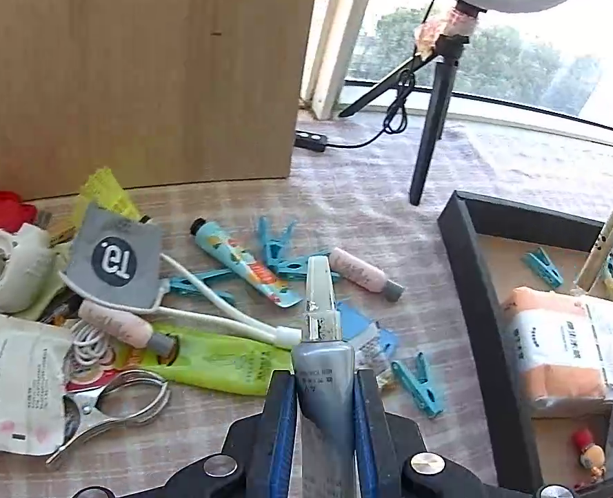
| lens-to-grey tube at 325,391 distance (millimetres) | 106 |
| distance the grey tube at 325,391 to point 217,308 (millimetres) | 233 |
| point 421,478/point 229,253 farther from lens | point 229,253 |
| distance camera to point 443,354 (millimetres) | 341 |
